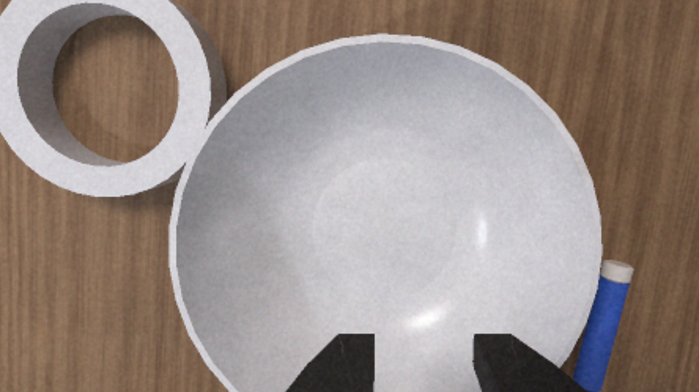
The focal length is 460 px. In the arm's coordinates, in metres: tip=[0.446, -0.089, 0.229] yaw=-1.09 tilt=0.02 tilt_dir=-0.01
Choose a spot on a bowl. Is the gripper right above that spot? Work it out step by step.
Bowl: at (384, 229)
Spot straight below the gripper: (397, 223)
Error right in the image ≈ -0.007 m
Error up in the image ≈ -0.003 m
Image right, in the arm's axes = (cos(yaw), sin(yaw)) = (cos(-1.09), sin(-1.09)) = (0.462, -0.887)
Image up, in the arm's axes = (-sin(yaw), cos(yaw)) = (0.887, 0.462)
Move = error right · image right + error up · image up = -0.007 · (0.462, -0.887) + (-0.003) · (0.887, 0.462) = (-0.006, 0.005) m
New position = tip + move = (0.446, -0.089) + (-0.006, 0.005) = (0.440, -0.084) m
Length of the move = √((-0.006)² + 0.005²) = 0.008 m
Lined up (within 0.02 m)? 0.008 < 0.02, so yes
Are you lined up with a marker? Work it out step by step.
Marker: at (602, 325)
Spot straight below the gripper: (397, 223)
Error right in the image ≈ 0.110 m
Error up in the image ≈ -0.054 m
Image right, in the arm's axes = (cos(yaw), sin(yaw)) = (cos(-1.09), sin(-1.09)) = (0.462, -0.887)
Image up, in the arm's axes = (-sin(yaw), cos(yaw)) = (0.887, 0.462)
Move = error right · image right + error up · image up = 0.110 · (0.462, -0.887) + (-0.054) · (0.887, 0.462) = (0.003, -0.123) m
New position = tip + move = (0.446, -0.089) + (0.003, -0.123) = (0.449, -0.212) m
Length of the move = √(0.003² + (-0.123)²) = 0.123 m
Lined up (within 0.02 m)? 0.123 ≥ 0.02, so no
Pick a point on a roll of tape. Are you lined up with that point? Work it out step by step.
Roll of tape: at (32, 74)
Spot straight below the gripper: (397, 223)
Error right in the image ≈ -0.181 m
Error up in the image ≈ 0.077 m
Image right, in the arm's axes = (cos(yaw), sin(yaw)) = (cos(-1.09), sin(-1.09)) = (0.462, -0.887)
Image up, in the arm's axes = (-sin(yaw), cos(yaw)) = (0.887, 0.462)
Move = error right · image right + error up · image up = -0.181 · (0.462, -0.887) + 0.077 · (0.887, 0.462) = (-0.015, 0.196) m
New position = tip + move = (0.446, -0.089) + (-0.015, 0.196) = (0.431, 0.107) m
Length of the move = √((-0.015)² + 0.196²) = 0.197 m
Lined up (within 0.02 m)? 0.197 ≥ 0.02, so no
